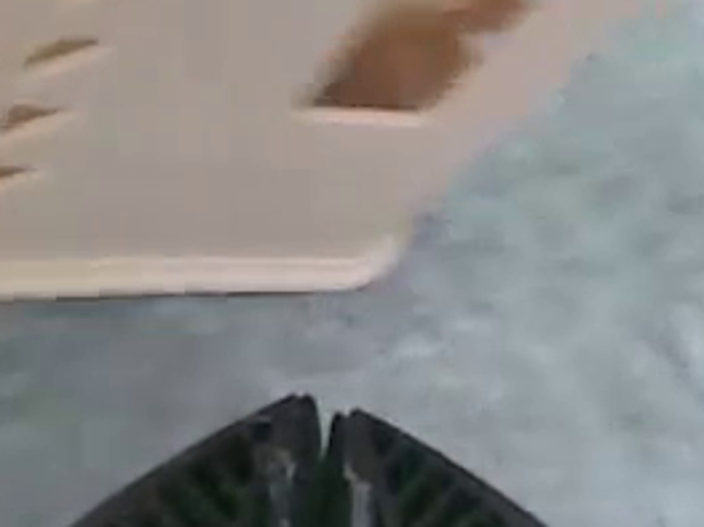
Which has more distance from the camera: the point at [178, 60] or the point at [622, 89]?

The point at [622, 89] is deeper.

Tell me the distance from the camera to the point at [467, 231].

Its depth is about 0.232 m.

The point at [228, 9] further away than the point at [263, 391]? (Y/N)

N

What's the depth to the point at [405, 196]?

Around 0.190 m.

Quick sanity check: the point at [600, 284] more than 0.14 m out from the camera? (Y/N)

Y

